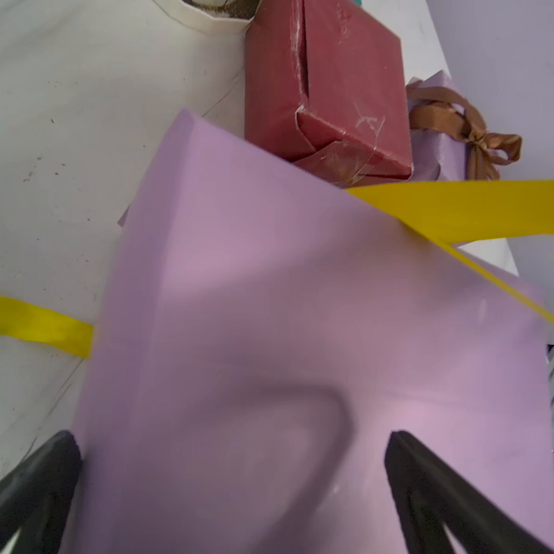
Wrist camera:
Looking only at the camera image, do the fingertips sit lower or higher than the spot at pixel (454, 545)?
Higher.

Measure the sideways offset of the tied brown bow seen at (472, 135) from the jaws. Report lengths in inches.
9.7 inches right.

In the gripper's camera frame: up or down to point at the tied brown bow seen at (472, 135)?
Up.

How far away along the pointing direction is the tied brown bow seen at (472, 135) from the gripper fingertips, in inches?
11.3 inches.

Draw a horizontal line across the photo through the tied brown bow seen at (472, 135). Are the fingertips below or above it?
Below.

